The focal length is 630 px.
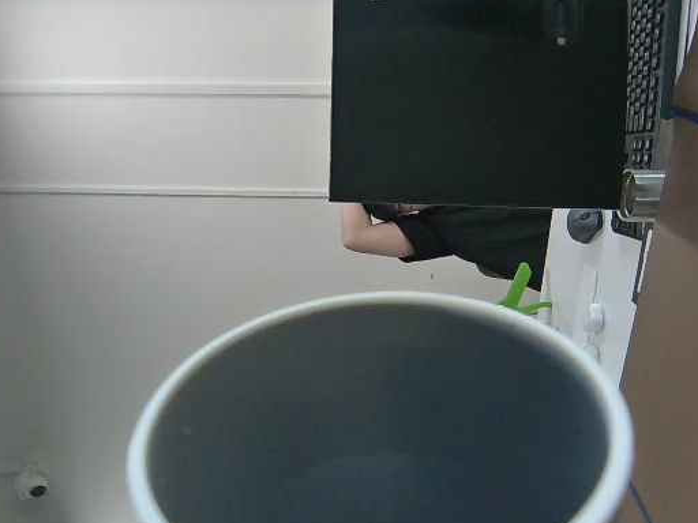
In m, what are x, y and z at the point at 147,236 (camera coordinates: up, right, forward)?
(0.113, -0.896, 2.792)

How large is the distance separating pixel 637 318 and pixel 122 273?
8.323 feet

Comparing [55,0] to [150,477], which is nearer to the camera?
[150,477]

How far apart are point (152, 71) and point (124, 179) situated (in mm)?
475

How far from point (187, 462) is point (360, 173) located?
57.0 cm

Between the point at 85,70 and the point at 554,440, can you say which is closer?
the point at 554,440

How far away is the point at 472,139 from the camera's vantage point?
68.0 cm

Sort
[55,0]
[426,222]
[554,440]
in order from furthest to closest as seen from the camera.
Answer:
[55,0] → [426,222] → [554,440]

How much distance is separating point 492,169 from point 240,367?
58.4cm

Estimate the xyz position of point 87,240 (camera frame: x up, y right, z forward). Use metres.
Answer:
(0.095, -1.173, 2.808)

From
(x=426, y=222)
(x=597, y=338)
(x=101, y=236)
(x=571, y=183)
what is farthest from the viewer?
(x=101, y=236)

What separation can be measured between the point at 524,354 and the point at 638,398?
0.65 meters

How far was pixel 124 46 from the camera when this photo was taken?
2513 millimetres

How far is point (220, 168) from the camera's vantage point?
8.756 ft

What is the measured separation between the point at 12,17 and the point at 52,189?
0.71m

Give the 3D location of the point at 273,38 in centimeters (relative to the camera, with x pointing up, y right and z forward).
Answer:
(87.7, -29.8, 248.4)

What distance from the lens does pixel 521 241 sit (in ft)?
5.19

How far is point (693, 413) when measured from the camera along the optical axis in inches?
23.25

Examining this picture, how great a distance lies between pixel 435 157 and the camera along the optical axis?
0.68 metres

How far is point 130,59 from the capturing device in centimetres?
252.7

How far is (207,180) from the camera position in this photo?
2689 millimetres

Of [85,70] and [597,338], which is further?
[85,70]

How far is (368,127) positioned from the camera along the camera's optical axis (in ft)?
2.23
